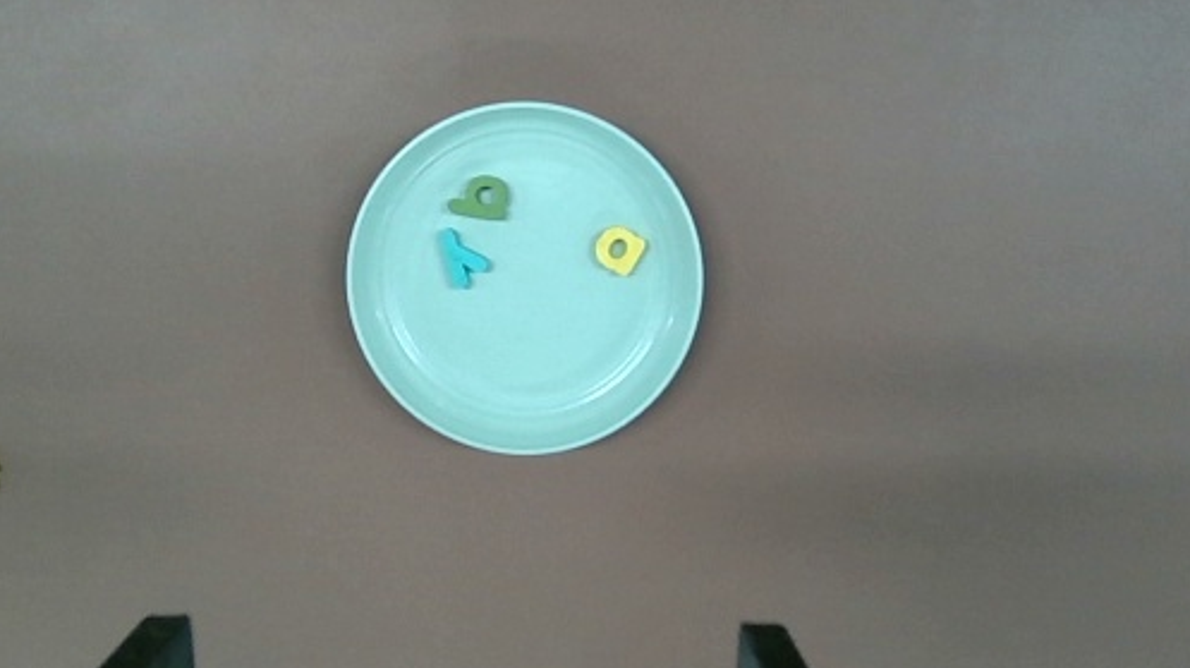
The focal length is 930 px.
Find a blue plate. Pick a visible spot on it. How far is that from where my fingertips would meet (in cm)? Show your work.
Where the fingertips would meet: pixel (474, 642), depth: about 16.4 cm
Blue plate: pixel (542, 355), depth: about 54.4 cm
Ahead = object depth - fingertip depth = 54.4 - 16.4 = 38.0 cm
Right of the fingertips: about 1.5 cm
Down from the fingertips: about -3.0 cm
Straight-line distance = sqrt(ahead^2 + right^2 + down^2) = sqrt(38.0^2 + 1.5^2 + (-3.0)^2) = 38.1 cm
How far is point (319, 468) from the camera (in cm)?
56.8
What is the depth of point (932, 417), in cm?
54.5
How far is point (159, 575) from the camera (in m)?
0.585
